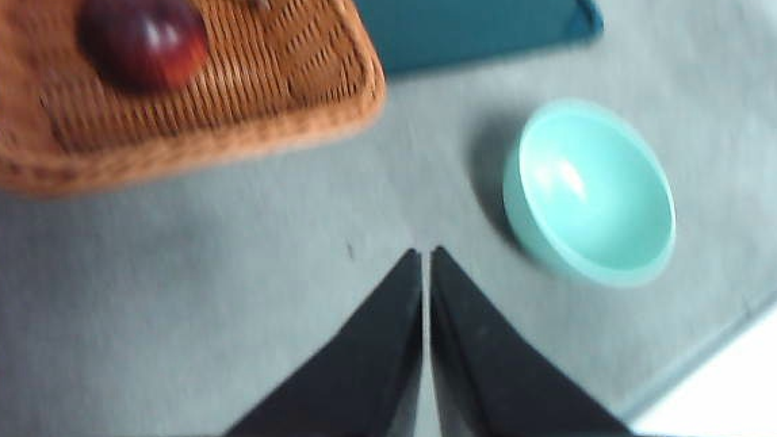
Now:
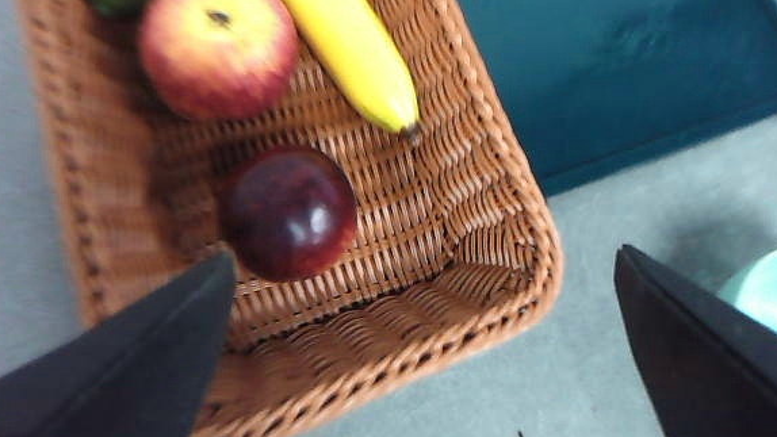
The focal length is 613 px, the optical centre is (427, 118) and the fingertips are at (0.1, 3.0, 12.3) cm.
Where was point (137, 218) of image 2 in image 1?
[1, 35]
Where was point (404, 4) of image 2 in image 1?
out of view
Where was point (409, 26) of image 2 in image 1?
out of view
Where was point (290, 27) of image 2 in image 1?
out of view
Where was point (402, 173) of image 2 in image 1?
[253, 42]
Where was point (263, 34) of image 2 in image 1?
out of view
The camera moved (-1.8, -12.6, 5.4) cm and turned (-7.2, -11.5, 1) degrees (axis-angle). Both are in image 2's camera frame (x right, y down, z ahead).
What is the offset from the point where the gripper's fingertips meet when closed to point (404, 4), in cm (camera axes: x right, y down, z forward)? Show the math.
Match in image 1: out of view, so can't triangulate
Estimated depth ≈ 33.9 cm
Right of the camera = (x - centre x) × depth / focal length = (404 - 427) × 33.9 / 613 = -1.3 cm
Down from the camera = (y - centre y) × depth / focal length = (4 - 118) × 33.9 / 613 = -6.3 cm
From the fingertips = (right, down, depth) - fingertips = (-1.3, -6.3, 33.9) - (0.1, 3.0, 12.3) = (-1.4, -9.3, 21.6) cm
Between the fingers? no
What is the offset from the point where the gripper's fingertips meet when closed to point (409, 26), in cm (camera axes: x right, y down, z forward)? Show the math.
Match in image 1: out of view, so can't triangulate
Estimated depth ≈ 33.7 cm
Right of the camera = (x - centre x) × depth / focal length = (409 - 427) × 33.7 / 613 = -1.0 cm
Down from the camera = (y - centre y) × depth / focal length = (26 - 118) × 33.7 / 613 = -5.1 cm
From the fingertips = (right, down, depth) - fingertips = (-1.0, -5.1, 33.7) - (0.1, 3.0, 12.3) = (-1.1, -8.1, 21.4) cm
Between the fingers? no
